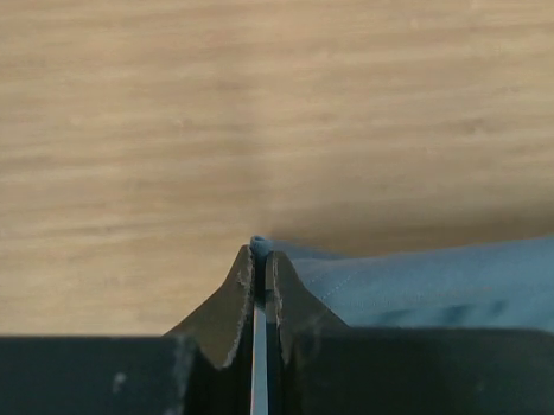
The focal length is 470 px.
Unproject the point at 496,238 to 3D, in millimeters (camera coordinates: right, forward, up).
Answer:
(147, 310, -21)

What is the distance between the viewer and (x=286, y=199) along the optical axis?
31.0 centimetres

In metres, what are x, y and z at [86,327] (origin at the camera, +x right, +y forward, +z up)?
(-0.123, 0.298, -0.077)

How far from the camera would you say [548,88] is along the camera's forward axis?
322mm

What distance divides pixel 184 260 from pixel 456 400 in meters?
0.283

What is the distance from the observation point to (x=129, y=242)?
0.999 ft

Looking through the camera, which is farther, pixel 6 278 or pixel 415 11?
pixel 415 11

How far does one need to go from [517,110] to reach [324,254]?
16.7 centimetres

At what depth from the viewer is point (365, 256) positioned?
308 mm

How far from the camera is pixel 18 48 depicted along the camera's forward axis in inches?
12.44

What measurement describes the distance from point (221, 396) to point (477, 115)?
318 mm

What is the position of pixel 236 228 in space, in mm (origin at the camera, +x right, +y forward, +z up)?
(-27, 307, -14)

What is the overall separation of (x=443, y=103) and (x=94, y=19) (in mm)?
248

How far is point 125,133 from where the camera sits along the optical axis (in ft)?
1.023

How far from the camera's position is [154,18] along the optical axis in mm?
321

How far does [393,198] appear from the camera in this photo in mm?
312

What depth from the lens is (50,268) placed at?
11.86 inches

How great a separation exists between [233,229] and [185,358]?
10.59 inches

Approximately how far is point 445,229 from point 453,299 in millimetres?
49
